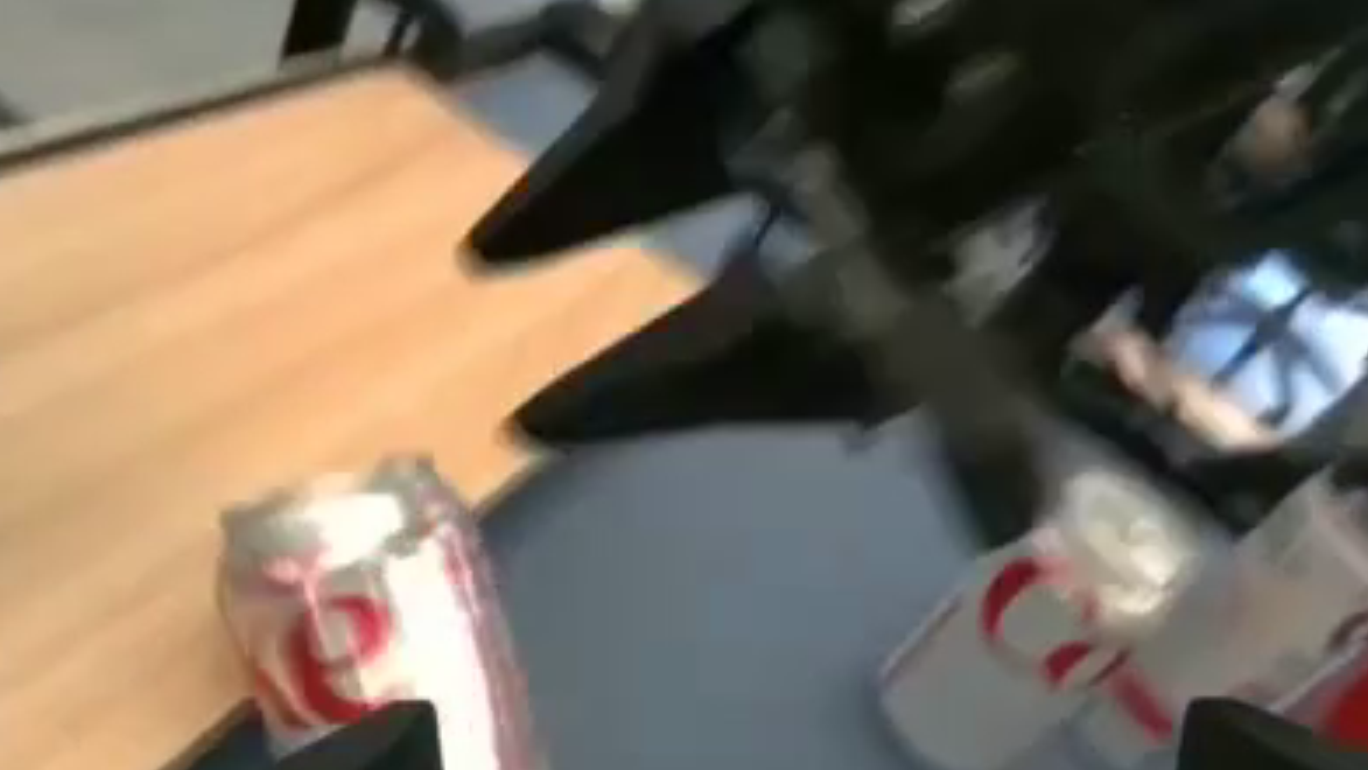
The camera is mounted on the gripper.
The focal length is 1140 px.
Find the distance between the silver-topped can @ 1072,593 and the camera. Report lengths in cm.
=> 39.5 centimetres from the camera.
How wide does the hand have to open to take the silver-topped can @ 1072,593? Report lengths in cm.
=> Looks like 6.2 centimetres.
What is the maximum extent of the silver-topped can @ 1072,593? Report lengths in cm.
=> It's about 13.7 centimetres long.
